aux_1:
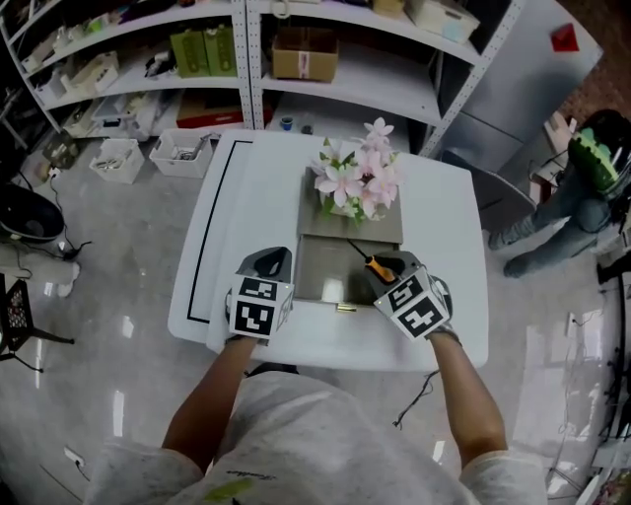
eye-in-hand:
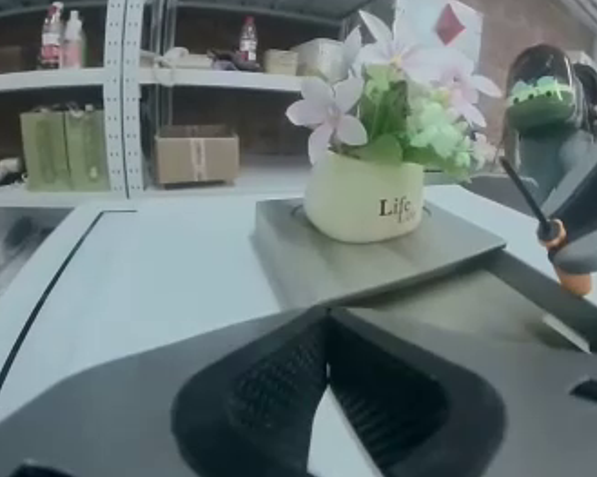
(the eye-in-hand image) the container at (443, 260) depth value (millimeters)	224
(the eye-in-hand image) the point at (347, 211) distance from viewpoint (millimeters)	238
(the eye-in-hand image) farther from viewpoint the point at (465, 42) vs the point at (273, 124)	point at (273, 124)
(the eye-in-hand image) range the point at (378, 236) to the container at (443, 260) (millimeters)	62
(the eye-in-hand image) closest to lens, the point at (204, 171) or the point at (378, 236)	point at (378, 236)
